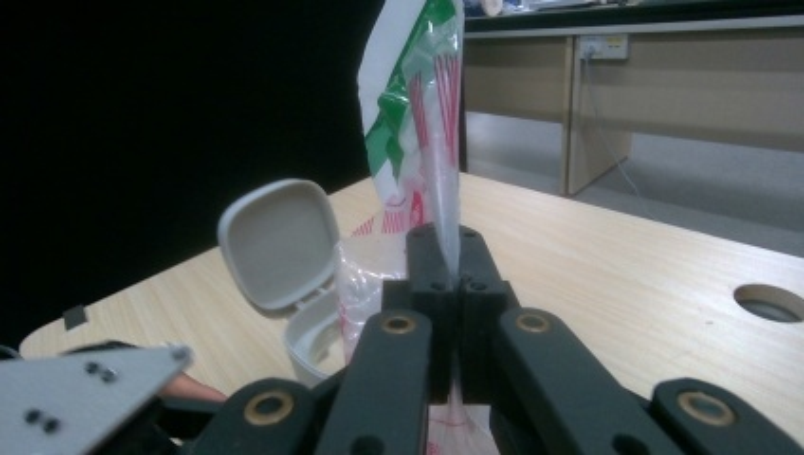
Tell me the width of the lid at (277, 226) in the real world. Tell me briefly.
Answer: Around 0.075 m across.
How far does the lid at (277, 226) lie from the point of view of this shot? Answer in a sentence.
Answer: That's 0.255 m.
